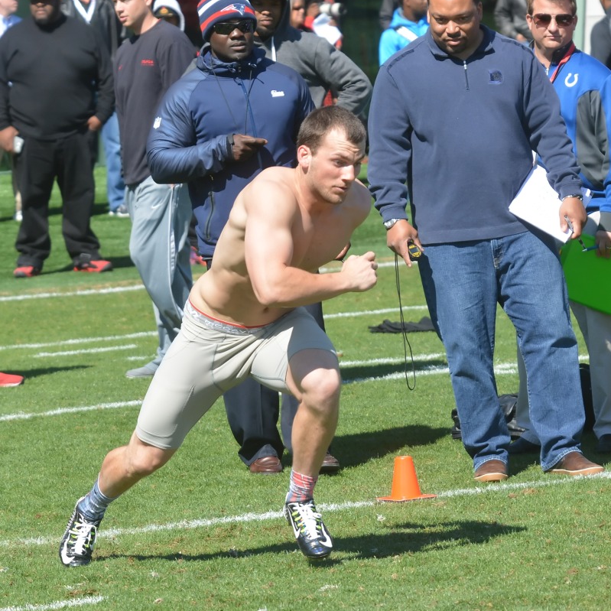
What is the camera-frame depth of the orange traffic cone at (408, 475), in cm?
1431.2
